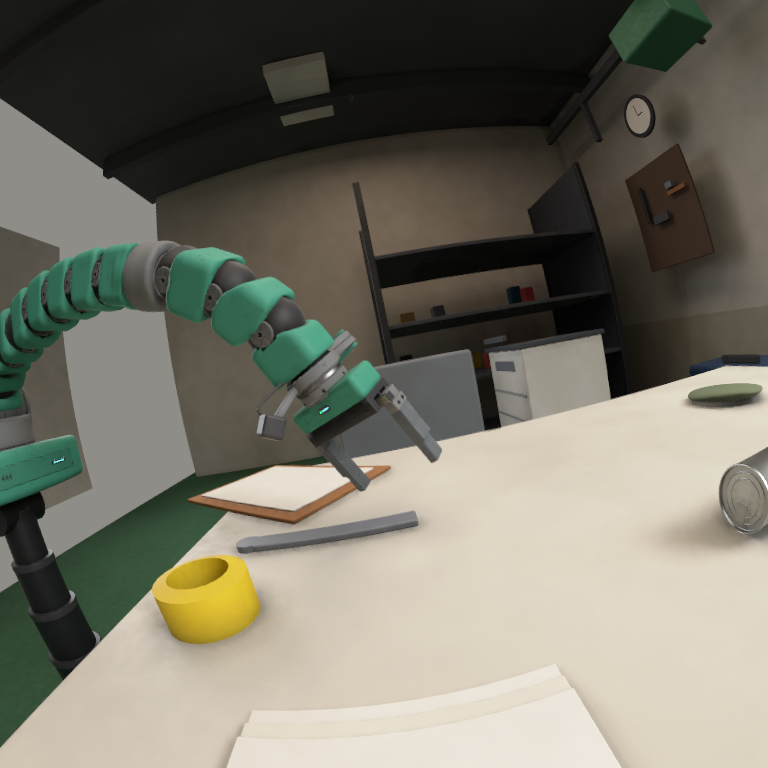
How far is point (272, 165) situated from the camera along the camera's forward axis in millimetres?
4664

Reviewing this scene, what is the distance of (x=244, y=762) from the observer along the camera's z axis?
135 mm

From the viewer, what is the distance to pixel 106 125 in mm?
2764

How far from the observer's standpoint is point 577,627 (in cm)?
21.7

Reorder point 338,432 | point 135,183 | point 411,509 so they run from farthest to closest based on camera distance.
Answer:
point 135,183, point 411,509, point 338,432

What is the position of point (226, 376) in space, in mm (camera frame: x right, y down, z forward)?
(-2038, -97, 4793)

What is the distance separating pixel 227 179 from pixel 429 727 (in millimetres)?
5867

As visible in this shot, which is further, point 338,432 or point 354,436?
point 354,436

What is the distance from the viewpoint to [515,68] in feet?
10.897

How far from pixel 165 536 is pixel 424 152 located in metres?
5.358

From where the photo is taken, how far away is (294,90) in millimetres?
3156

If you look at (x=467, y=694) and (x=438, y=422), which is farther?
(x=438, y=422)

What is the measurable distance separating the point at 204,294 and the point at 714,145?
406.6cm

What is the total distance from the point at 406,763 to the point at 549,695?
89mm

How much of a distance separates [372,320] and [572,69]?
4.156m

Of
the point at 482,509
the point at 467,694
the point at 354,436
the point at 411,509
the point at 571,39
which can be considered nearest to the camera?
the point at 467,694

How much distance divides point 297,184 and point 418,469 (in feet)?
16.460

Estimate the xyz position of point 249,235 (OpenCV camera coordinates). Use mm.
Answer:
(-1774, -1958, 4709)

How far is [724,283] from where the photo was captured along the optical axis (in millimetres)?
2561

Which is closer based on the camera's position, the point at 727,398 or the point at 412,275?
the point at 727,398

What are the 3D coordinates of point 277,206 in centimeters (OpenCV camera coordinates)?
(-141.0, -235.0, 469.7)

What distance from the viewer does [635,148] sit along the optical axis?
3.167 meters

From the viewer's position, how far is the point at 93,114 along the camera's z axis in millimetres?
2508
